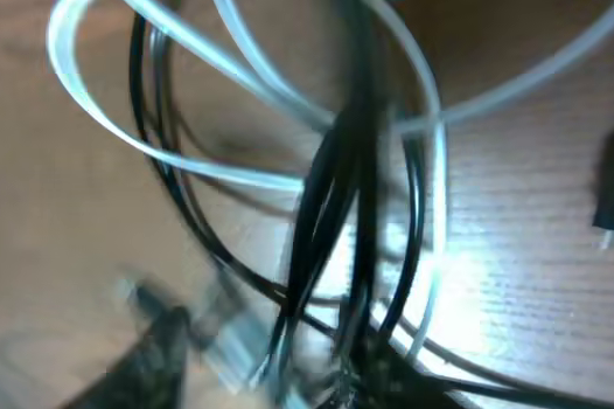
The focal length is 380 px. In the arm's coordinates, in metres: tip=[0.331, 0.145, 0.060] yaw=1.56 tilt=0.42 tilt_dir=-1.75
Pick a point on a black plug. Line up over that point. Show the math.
Black plug: at (612, 186)
Going straight down, the gripper lands at: (323, 236)
Offset right in the image ≈ 0.085 m
Offset up in the image ≈ 0.033 m
Image right, in the arm's axes = (cos(yaw), sin(yaw)) = (cos(1.56), sin(1.56)) = (0.011, 1.000)
Image up, in the arm's axes = (-sin(yaw), cos(yaw)) = (-1.000, 0.011)
Move = offset right · image right + offset up · image up = 0.085 · (0.011, 1.000) + 0.033 · (-1.000, 0.011) = (-0.032, 0.085) m
New position = tip + move = (0.331, 0.145) + (-0.032, 0.085) = (0.299, 0.230) m
Distance to move = √((-0.032)² + 0.085²) = 0.091 m
Lined up already (within 0.02 m)? 0.091 ≥ 0.02, so no
